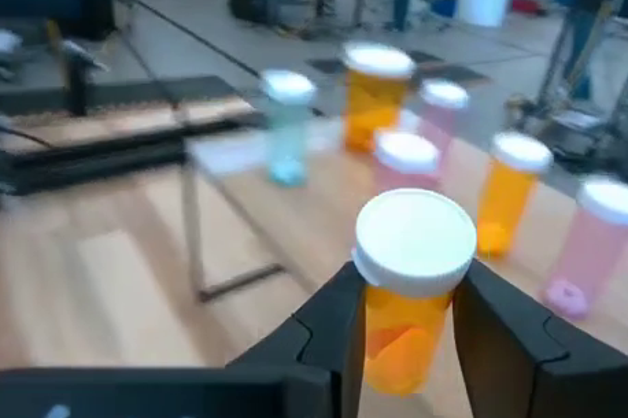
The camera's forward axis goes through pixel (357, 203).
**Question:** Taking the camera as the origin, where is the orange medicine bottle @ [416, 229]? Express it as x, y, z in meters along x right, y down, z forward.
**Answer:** (0.012, 0.006, 0.101)

